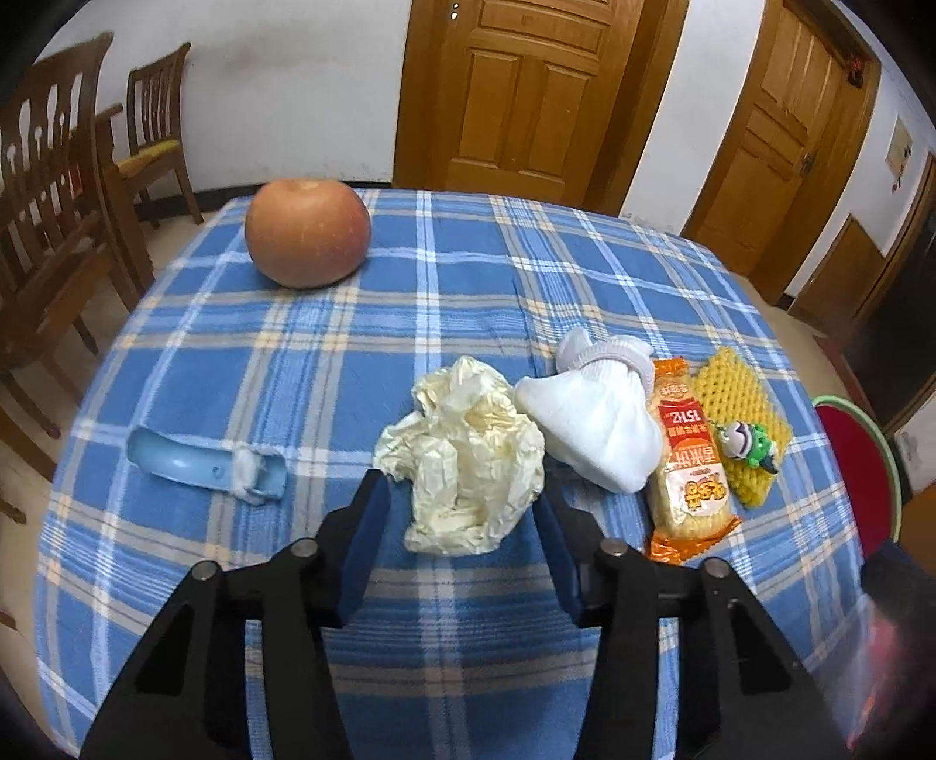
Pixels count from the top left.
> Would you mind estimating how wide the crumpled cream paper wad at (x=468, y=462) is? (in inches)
1.6 inches wide.
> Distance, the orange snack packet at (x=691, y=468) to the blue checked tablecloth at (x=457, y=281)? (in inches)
Approximately 6.6 inches.
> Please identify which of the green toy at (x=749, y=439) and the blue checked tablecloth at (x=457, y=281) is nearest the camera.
Going with the green toy.
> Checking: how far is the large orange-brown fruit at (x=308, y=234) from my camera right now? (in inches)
Approximately 6.3 inches.
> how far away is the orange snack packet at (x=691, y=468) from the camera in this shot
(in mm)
I'd say 129 millimetres.
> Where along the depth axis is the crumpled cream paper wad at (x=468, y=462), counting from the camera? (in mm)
It's about 102 millimetres away.
